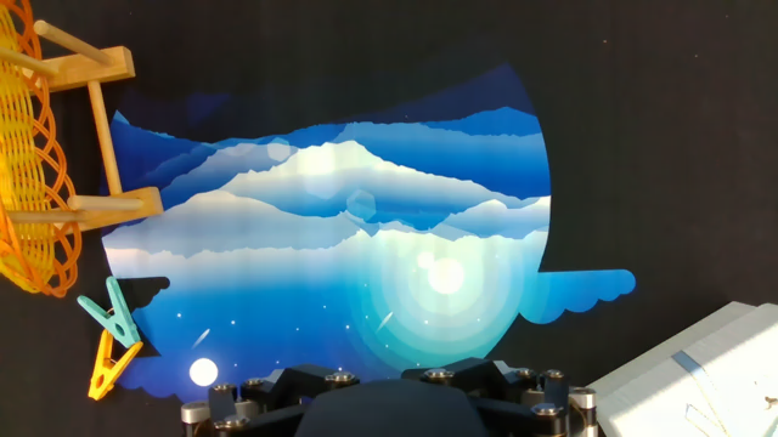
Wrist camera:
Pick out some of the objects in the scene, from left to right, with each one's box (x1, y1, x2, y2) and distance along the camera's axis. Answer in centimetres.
1. wooden rack: [0, 21, 163, 231]; 42.5 cm
2. yellow woven basket: [0, 0, 81, 297]; 38.8 cm
3. teal clothespin: [77, 277, 141, 348]; 43.2 cm
4. yellow clothespin: [89, 329, 143, 401]; 43.2 cm
5. white box: [590, 302, 778, 437]; 38.0 cm

